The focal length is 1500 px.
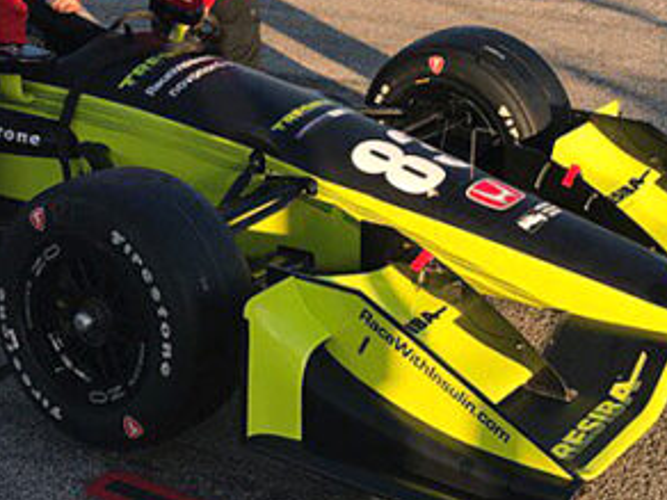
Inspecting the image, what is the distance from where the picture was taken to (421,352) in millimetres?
3965

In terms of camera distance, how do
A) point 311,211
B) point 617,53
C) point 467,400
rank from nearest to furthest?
point 467,400 → point 311,211 → point 617,53

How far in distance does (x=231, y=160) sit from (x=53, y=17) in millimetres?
1172

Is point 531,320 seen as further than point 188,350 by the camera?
Yes

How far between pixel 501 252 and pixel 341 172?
581mm

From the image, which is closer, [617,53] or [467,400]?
[467,400]

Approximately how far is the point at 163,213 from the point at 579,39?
545cm

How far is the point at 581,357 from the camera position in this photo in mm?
4364

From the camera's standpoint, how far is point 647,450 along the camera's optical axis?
15.0 feet

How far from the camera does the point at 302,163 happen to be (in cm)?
480

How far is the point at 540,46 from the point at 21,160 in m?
4.48

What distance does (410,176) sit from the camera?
15.5 feet

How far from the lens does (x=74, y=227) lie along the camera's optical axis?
14.0 ft

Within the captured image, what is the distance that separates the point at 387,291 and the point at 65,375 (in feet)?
3.24

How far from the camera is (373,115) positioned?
5.46 metres

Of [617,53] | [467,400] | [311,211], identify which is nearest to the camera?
[467,400]

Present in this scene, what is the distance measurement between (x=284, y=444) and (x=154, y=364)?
1.45 feet

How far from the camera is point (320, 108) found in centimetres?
505

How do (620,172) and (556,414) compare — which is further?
(620,172)

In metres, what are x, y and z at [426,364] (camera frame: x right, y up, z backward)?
(0.24, -0.30, -3.94)

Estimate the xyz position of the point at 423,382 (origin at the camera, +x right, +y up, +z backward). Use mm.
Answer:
(233, -342, -3920)

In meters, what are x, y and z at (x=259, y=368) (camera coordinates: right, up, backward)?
(-0.20, -0.32, -4.02)

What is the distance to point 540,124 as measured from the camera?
5.67 m
